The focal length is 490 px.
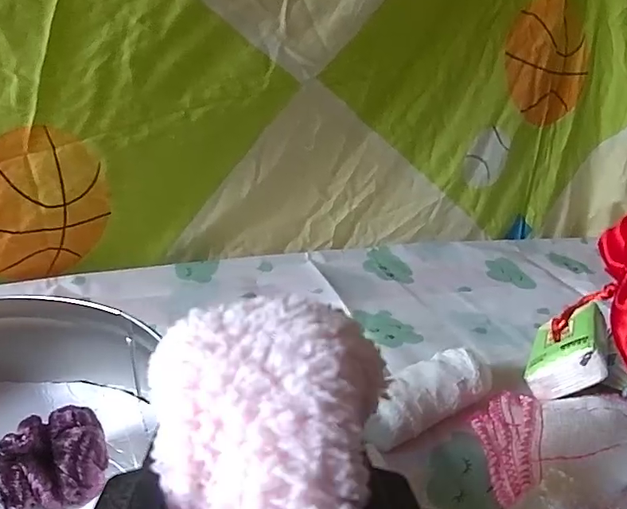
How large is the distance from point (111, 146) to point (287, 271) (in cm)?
19.0

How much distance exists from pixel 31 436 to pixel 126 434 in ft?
0.18

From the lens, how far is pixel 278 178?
45.5 cm

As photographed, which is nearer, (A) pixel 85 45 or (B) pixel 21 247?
(A) pixel 85 45

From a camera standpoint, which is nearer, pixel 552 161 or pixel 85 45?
pixel 85 45

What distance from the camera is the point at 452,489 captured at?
0.668 ft

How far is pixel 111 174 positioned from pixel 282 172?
0.514 ft

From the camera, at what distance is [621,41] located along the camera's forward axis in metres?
0.48

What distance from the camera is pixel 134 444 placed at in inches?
8.51

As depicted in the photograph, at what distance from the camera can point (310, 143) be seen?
0.45 metres

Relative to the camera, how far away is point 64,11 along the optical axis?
0.31 meters

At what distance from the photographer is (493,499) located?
0.645 feet

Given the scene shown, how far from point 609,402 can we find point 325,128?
33.2 centimetres

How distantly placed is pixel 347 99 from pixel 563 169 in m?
0.30

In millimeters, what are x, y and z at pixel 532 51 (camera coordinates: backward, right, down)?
(-476, 250, -232)

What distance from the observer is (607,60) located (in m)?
0.50

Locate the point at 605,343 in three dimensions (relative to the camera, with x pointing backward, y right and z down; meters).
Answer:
(-0.262, 0.185, 0.049)

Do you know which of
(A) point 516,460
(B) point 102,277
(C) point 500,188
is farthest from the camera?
(C) point 500,188

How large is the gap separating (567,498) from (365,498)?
14.2cm

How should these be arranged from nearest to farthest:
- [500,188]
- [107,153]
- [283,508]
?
[283,508]
[107,153]
[500,188]

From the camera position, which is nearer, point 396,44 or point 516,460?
point 516,460

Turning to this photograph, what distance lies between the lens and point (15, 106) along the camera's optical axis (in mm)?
326

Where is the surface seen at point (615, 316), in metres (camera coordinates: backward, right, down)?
(-0.160, 0.117, 0.020)
